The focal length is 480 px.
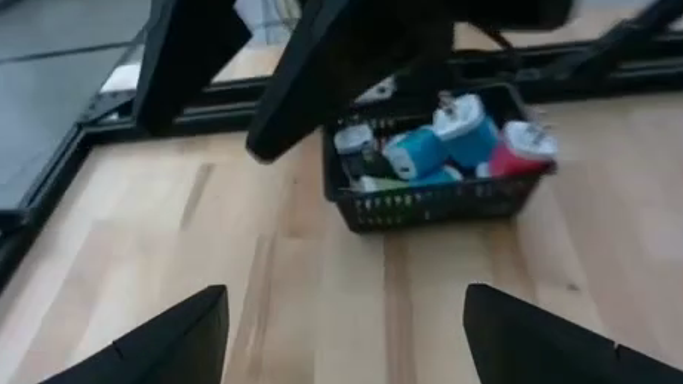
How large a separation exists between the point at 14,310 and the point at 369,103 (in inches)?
13.41

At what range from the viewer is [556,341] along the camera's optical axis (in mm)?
77

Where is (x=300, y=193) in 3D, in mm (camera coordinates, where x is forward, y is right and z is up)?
(415, -37, -2)

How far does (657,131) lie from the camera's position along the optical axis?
413 mm

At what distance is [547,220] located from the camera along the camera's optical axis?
0.360 m

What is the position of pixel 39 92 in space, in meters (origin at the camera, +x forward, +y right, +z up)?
(2.686, -1.762, 0.580)

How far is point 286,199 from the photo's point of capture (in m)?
0.411

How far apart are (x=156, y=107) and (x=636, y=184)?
1.155 feet

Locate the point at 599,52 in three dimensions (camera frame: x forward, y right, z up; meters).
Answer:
(0.427, 0.217, 0.117)

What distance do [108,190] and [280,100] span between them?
14.89 inches

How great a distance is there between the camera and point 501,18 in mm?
165

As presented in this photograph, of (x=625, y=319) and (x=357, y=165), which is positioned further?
(x=357, y=165)

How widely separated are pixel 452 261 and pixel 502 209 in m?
0.053

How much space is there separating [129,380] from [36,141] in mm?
2720

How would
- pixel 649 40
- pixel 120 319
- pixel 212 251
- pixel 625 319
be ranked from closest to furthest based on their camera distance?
pixel 625 319 < pixel 120 319 < pixel 212 251 < pixel 649 40

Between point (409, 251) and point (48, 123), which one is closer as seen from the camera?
point (409, 251)

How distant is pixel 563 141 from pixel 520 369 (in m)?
0.375

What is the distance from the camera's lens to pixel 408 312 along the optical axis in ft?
1.042

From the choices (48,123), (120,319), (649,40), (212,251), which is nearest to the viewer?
(120,319)

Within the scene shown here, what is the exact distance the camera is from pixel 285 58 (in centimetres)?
14.1

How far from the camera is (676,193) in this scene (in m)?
0.363

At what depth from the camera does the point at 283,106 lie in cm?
13.9

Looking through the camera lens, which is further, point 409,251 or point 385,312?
point 409,251
